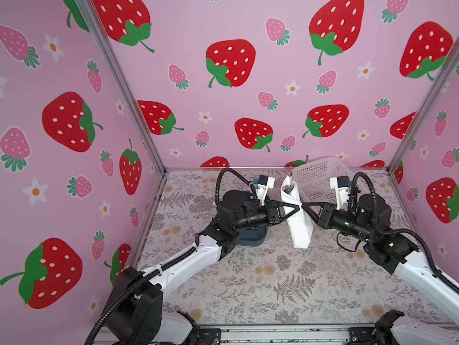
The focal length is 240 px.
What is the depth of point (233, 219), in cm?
61.0
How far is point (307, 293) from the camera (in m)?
0.852
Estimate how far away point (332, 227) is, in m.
0.645
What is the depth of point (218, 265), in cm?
91.8
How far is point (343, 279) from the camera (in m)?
0.886
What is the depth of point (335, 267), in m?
0.913
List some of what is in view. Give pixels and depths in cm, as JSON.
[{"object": "teal plastic tray", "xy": [254, 237], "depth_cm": 91.4}]
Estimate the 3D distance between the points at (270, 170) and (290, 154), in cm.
12.8
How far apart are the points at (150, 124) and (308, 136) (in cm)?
71.8
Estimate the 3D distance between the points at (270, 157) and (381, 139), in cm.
54.2
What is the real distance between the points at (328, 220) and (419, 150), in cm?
73.5
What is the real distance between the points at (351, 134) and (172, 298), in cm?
100.8
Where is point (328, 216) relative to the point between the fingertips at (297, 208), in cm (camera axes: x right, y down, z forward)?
6.7, 1.6, -8.8
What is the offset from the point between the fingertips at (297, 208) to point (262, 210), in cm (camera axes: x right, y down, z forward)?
-10.4, 0.4, -4.2
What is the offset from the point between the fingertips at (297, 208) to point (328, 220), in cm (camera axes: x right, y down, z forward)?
6.7, 2.5, -8.7
